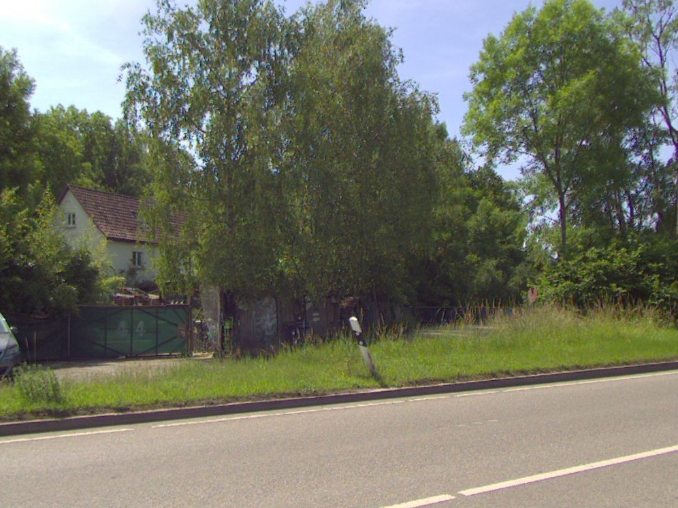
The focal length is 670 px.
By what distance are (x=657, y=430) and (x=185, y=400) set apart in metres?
5.43

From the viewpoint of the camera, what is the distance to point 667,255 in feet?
81.0

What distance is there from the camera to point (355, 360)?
431 inches

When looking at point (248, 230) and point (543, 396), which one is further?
point (248, 230)

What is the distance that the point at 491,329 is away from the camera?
1581 cm

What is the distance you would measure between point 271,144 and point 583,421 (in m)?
13.0

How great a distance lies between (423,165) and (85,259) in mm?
12499

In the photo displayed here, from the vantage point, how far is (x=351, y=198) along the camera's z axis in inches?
855

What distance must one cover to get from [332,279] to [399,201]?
12.3 ft

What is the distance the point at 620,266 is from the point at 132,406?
69.0 feet

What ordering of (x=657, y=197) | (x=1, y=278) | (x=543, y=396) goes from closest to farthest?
(x=543, y=396) → (x=1, y=278) → (x=657, y=197)

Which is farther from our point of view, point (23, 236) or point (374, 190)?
point (374, 190)

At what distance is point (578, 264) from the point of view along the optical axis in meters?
25.3

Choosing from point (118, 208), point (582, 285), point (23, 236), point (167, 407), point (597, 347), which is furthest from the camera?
point (118, 208)

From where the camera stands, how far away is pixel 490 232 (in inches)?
2203

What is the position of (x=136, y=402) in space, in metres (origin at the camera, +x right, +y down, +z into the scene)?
(-2.46, 1.73, 7.83)

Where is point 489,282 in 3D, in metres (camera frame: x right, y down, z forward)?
(12.98, 2.49, 61.22)

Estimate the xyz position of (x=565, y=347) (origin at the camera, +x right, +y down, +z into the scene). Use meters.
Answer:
(4.68, 1.91, 14.80)

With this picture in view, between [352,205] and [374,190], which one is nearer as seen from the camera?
[352,205]

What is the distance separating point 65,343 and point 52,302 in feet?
4.16

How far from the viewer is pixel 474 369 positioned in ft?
38.7

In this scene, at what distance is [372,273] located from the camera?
28530mm

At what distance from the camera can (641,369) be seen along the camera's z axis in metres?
14.0
